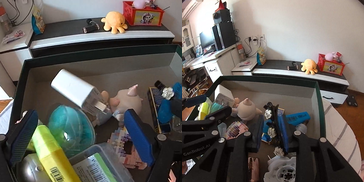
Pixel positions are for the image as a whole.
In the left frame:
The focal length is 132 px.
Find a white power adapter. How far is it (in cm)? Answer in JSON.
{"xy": [76, 92], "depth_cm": 12.0}
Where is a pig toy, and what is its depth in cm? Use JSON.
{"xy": [128, 99], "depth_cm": 13.7}
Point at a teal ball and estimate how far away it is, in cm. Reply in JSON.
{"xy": [70, 127], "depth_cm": 12.4}
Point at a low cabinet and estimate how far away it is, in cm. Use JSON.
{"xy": [100, 35], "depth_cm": 88.4}
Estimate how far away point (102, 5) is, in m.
1.04
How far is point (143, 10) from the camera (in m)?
0.87
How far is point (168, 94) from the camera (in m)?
0.14
